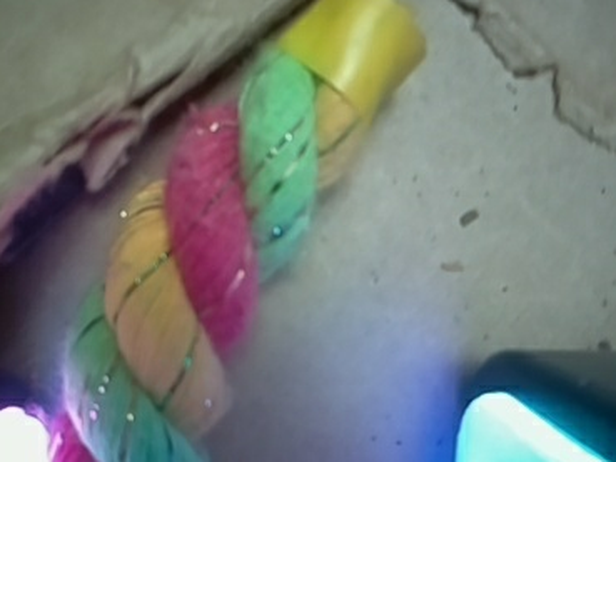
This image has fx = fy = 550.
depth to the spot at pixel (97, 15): 7 centimetres
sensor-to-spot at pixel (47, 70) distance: 7 centimetres
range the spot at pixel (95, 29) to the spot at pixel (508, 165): 6 centimetres
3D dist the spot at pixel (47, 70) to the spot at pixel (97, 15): 1 centimetre
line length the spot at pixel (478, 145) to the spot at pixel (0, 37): 7 centimetres
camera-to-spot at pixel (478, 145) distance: 8 centimetres
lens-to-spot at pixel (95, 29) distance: 7 centimetres
